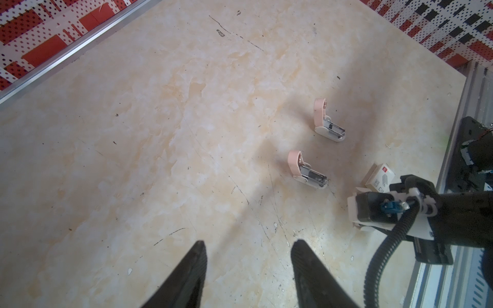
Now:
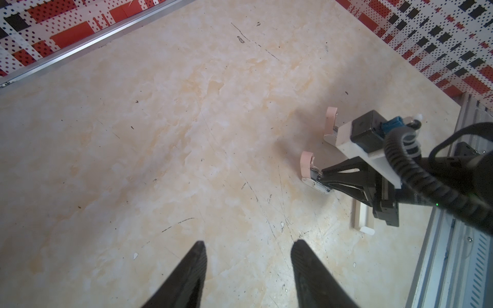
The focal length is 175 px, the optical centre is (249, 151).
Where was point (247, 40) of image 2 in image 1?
[228, 33]
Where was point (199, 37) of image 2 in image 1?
[175, 37]
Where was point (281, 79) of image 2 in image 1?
[266, 71]
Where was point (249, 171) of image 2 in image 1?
[238, 174]
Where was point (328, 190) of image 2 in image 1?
[322, 185]
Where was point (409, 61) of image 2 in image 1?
[408, 32]
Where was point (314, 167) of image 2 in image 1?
[304, 164]
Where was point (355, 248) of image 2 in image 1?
[352, 241]
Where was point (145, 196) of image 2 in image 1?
[134, 211]
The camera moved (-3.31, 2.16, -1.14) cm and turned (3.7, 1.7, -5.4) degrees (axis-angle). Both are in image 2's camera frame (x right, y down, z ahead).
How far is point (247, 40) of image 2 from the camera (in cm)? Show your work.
In image 1: (228, 33)
Lens distortion: small, but non-square pixels can throw off triangulation
Depth ~ 41.8 cm
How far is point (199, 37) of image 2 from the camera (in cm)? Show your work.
In image 1: (175, 37)
Lens distortion: small, but non-square pixels can throw off triangulation
Depth ~ 38.9 cm
